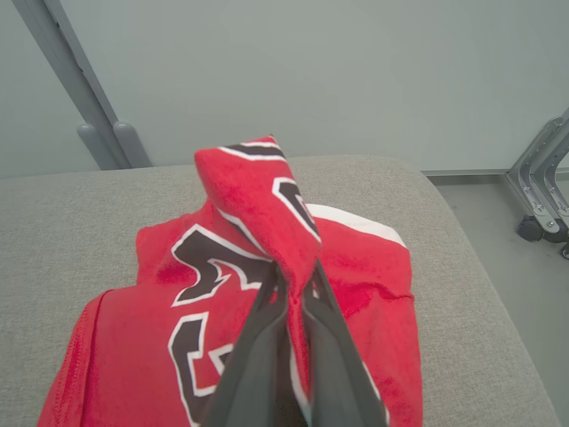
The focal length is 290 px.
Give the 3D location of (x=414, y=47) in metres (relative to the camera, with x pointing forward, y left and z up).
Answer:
(0.533, -0.230, 0.293)

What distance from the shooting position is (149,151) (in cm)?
66.9

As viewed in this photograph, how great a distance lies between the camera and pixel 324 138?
26.44 inches

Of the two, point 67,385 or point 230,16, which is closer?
point 67,385

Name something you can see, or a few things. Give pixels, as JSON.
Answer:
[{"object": "garment", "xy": [259, 196]}]

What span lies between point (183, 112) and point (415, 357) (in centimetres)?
58.4

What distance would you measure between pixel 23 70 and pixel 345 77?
1.863 feet

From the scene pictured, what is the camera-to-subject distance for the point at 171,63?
528 millimetres

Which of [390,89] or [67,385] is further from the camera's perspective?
[390,89]

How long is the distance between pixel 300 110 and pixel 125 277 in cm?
48.3

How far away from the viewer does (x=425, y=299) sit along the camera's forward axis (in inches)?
9.76

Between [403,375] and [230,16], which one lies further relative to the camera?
[230,16]

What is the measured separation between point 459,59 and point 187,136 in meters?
0.552

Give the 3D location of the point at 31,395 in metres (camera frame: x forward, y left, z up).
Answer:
(0.182, 0.171, -0.122)

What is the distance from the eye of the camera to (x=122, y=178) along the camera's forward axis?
333 mm

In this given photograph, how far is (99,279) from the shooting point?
241 millimetres

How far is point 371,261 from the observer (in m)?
0.223

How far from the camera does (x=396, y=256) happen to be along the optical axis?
0.770ft
